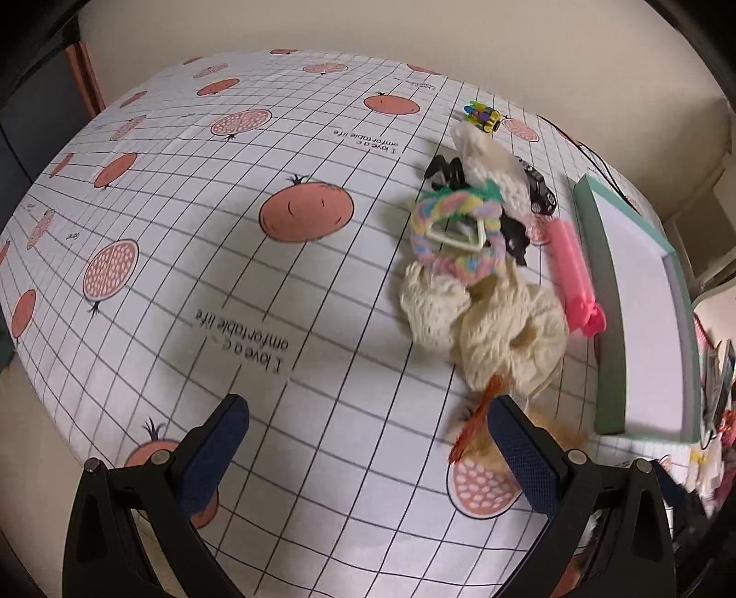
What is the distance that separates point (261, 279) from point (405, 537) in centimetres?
17.5

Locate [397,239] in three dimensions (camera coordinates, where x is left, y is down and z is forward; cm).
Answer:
(-2.2, -5.3, 19.0)

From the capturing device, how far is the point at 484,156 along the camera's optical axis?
0.179 meters

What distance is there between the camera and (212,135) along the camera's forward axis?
0.743 ft

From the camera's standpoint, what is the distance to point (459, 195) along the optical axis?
0.456 feet

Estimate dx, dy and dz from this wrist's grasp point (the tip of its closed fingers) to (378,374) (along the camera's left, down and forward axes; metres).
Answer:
(-0.007, -0.003, 0.024)

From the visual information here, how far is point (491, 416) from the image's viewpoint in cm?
10.2

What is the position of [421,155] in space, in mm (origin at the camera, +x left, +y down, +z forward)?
(-52, -153, 234)

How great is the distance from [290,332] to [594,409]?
0.748 ft

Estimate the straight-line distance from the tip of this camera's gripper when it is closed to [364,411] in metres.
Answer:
0.022

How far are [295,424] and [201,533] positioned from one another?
9.4cm

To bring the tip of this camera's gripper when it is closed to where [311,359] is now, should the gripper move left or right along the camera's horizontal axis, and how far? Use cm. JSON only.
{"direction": "left", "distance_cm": 3.0}

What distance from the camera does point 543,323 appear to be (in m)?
0.142

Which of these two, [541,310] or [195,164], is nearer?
[541,310]

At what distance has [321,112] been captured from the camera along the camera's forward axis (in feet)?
0.827

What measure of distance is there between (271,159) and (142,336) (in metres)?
0.178

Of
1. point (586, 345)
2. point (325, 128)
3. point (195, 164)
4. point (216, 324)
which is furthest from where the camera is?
point (325, 128)

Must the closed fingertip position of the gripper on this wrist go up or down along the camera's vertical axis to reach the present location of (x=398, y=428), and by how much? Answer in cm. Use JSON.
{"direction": "down", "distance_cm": 2.5}

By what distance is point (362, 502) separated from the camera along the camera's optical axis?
126 millimetres

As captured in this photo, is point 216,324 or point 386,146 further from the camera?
point 386,146

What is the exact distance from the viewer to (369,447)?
13.8 cm

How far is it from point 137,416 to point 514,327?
9.05 inches

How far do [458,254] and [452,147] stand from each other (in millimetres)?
178

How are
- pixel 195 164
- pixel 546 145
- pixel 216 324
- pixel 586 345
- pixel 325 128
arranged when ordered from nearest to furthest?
pixel 216 324 < pixel 586 345 < pixel 195 164 < pixel 325 128 < pixel 546 145

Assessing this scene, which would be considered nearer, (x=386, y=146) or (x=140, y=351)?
(x=140, y=351)

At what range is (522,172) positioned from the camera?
7.55 inches

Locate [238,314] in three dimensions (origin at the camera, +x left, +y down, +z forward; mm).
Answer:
(76, -1, 158)
